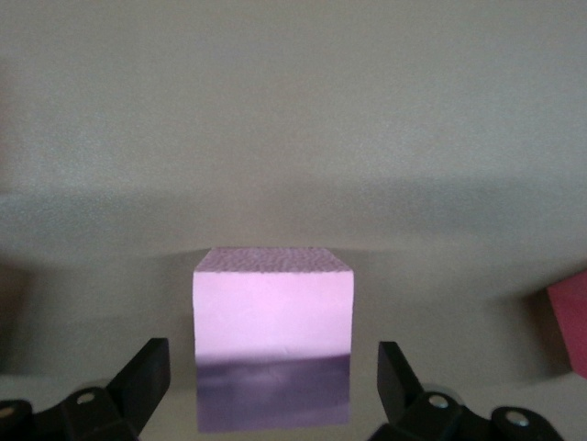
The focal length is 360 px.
Could you figure out which of the spot at [35, 425] and the spot at [294, 163] is farther away?
Options: the spot at [294, 163] | the spot at [35, 425]
Answer:
the spot at [294, 163]
How distant is the spot at [75, 362] from the spot at [201, 249]?
Options: 0.09 m | 0.03 m | 0.05 m
Answer:
0.09 m
The spot at [557, 403] nearer to the lens than the spot at [75, 362]?
Options: No | Yes
Answer:
No
Say whether the spot at [389, 47] is located less than 0.1 m from the camera that shot this.
Options: Yes | No
Answer:
No
Estimate depth: the spot at [392, 170].
Options: 0.19 m | 0.27 m
Answer:
0.19 m
